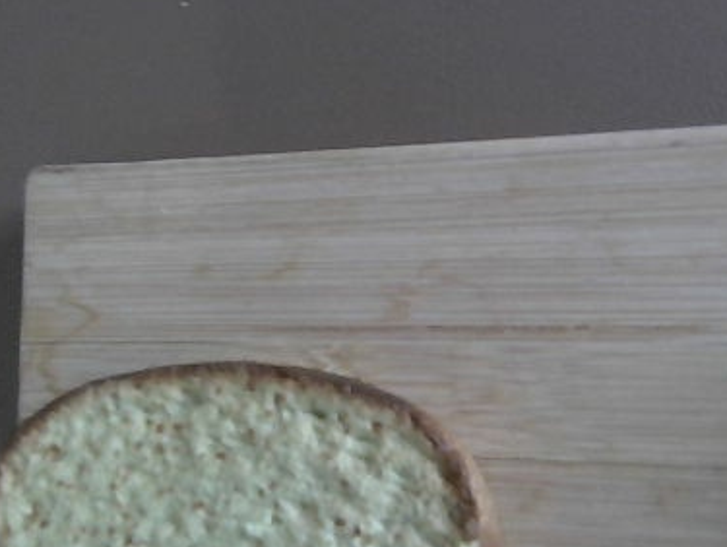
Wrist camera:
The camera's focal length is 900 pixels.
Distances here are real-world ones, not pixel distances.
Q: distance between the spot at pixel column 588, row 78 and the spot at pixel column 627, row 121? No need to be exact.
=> 14 millimetres
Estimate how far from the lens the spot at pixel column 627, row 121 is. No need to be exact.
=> 211 millimetres
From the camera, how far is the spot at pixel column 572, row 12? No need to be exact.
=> 219 millimetres
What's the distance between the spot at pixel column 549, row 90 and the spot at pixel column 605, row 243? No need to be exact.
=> 47 millimetres
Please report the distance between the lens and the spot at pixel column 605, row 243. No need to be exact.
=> 192 millimetres
